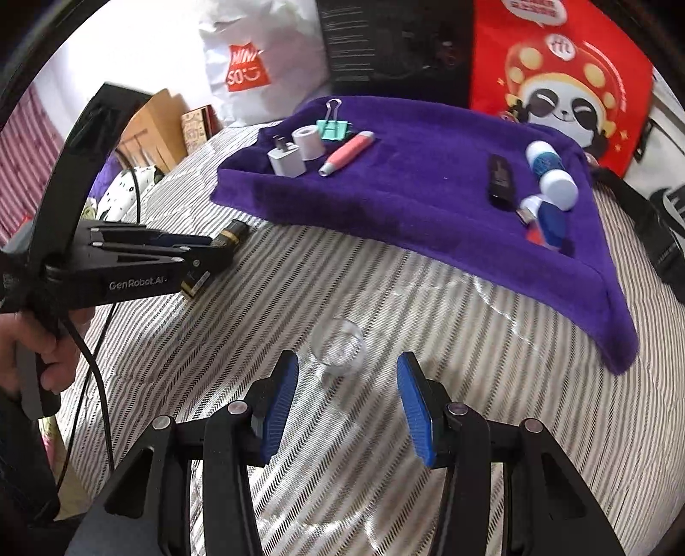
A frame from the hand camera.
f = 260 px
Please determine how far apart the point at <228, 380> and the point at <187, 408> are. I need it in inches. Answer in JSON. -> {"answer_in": 1.4}
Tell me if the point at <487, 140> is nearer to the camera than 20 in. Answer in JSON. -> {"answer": true}
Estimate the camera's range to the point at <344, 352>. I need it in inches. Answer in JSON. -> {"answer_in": 5.6}
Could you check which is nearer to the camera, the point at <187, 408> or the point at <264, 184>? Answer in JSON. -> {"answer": "point at <187, 408>"}
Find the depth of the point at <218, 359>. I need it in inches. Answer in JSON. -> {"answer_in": 5.9}
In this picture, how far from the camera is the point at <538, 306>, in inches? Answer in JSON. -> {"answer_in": 5.4}
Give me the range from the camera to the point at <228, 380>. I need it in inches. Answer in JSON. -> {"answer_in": 5.6}
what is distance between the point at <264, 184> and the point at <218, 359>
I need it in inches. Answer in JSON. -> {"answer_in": 5.3}
